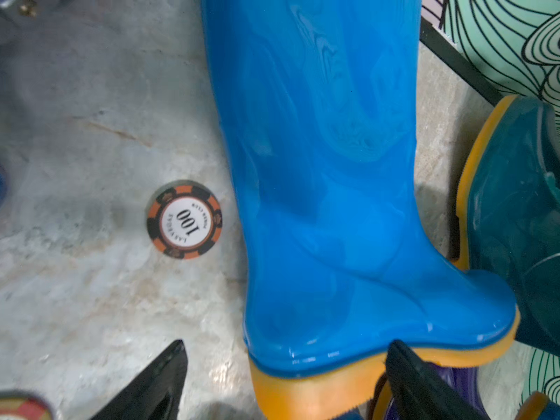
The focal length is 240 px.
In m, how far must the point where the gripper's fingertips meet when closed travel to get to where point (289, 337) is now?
0.03

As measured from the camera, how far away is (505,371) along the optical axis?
447 millimetres

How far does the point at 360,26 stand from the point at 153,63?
4.55 inches

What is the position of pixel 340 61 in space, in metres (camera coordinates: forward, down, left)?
(0.131, -0.077, -0.034)

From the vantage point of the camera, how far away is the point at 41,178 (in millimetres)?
108

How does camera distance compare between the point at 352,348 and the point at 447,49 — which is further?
the point at 447,49

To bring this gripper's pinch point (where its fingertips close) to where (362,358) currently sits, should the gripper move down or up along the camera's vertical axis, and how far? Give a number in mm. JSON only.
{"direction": "down", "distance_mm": 26}

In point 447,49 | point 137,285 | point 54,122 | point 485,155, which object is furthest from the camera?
point 447,49

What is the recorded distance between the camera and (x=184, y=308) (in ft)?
0.47

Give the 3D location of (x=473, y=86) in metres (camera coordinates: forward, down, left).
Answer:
(0.275, -0.136, -0.229)

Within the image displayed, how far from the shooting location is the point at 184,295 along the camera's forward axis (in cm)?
14.2

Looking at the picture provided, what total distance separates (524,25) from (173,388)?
40.4 cm

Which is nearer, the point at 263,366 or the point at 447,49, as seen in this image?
the point at 263,366

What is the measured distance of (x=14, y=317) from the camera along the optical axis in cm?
10.9

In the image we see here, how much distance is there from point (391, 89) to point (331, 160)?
0.07 meters

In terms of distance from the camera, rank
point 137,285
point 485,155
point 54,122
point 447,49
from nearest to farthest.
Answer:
1. point 54,122
2. point 137,285
3. point 485,155
4. point 447,49

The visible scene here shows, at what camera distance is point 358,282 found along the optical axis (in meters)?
0.13

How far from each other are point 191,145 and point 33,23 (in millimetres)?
73

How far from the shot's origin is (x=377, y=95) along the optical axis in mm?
146

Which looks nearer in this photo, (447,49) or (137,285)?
(137,285)

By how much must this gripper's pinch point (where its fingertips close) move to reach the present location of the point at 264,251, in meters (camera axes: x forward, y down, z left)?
(0.033, -0.031, 0.011)

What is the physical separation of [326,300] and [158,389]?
0.265ft

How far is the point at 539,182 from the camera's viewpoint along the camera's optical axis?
0.742ft

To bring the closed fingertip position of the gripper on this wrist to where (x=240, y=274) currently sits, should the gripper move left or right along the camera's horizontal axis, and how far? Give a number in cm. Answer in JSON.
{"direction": "left", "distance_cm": 2.9}

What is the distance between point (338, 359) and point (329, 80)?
140mm

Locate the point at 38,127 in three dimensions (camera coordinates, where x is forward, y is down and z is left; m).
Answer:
(0.106, -0.033, 0.105)

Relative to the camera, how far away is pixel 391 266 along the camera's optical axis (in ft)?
0.47
